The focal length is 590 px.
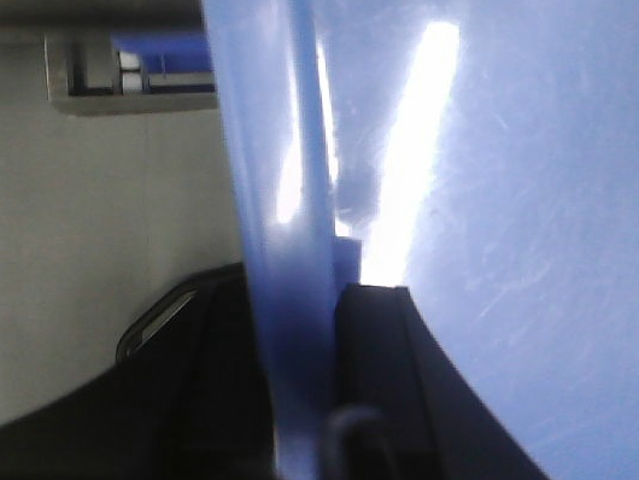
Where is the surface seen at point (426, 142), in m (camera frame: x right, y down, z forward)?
(0.028, -0.026, 0.158)

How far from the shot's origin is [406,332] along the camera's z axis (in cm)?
9.6

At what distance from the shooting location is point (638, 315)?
0.622 ft

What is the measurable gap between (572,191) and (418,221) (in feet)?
0.151

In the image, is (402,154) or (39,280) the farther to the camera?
(39,280)

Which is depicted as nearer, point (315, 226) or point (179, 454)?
point (179, 454)

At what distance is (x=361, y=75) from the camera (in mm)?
149

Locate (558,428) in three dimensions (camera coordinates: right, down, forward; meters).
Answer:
(0.074, 0.058, 0.195)

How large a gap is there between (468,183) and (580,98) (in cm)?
3.9

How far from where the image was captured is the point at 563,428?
0.641ft

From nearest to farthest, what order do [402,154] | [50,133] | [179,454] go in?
[179,454]
[402,154]
[50,133]

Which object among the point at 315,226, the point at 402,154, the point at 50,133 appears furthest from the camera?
the point at 50,133

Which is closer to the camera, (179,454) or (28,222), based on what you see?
(179,454)

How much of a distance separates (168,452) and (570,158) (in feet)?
0.466

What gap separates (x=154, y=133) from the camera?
100.0 cm

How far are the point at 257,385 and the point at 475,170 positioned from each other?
99 millimetres

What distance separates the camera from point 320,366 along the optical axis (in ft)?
0.331

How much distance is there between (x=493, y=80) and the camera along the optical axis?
0.513 ft

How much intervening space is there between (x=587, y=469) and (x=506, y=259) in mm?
81

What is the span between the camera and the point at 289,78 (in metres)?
0.099

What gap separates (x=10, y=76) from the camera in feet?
3.092

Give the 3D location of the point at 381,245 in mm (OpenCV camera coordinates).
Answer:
(17, 1, 167)
